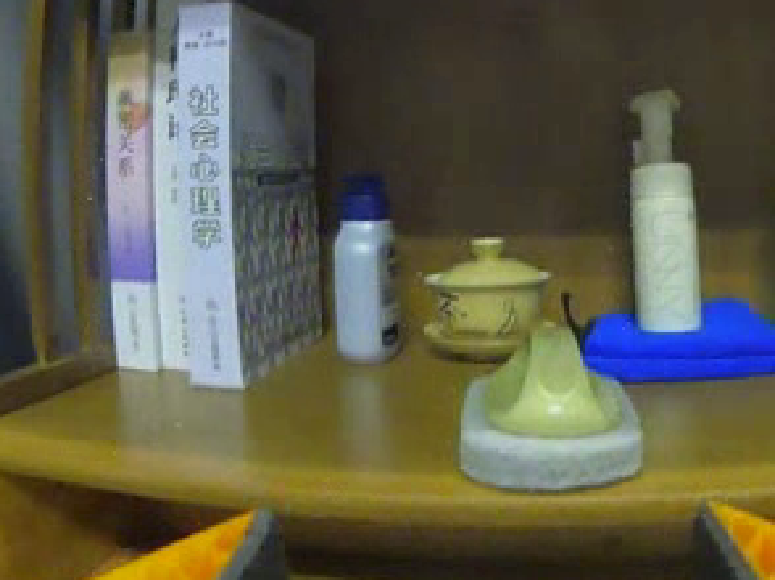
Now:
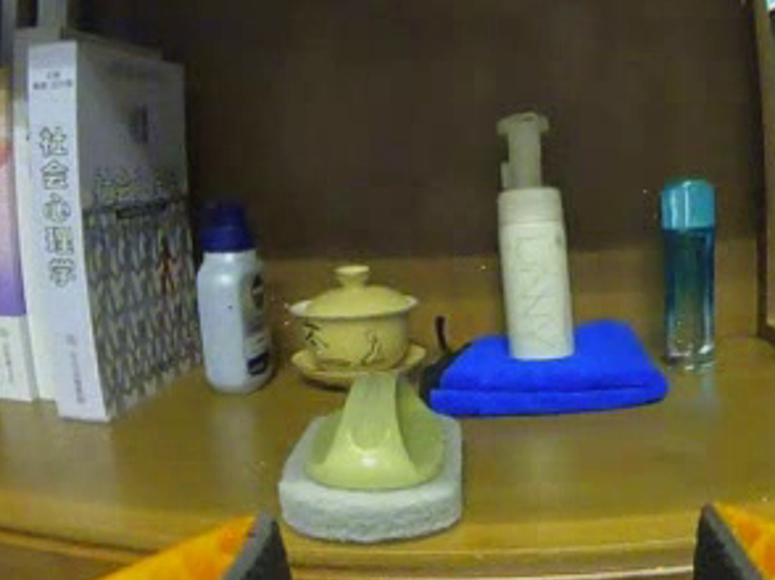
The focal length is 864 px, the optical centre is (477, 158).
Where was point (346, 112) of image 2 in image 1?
[476, 90]
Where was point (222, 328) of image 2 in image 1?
[358, 297]
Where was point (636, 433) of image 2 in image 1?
[769, 401]
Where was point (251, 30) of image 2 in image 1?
[381, 8]
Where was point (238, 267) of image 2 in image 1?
[374, 236]
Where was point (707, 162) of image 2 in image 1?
out of view
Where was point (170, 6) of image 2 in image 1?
out of view
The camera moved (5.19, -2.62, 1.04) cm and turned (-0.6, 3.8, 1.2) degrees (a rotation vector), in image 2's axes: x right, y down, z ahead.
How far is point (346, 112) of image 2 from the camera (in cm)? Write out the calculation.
In image 1: (476, 90)
Lens distortion: too large to triangulate
Depth ≈ 64.2 cm
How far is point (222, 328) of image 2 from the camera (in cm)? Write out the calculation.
In image 1: (358, 297)
Lens distortion: too large to triangulate
Depth ≈ 50.8 cm
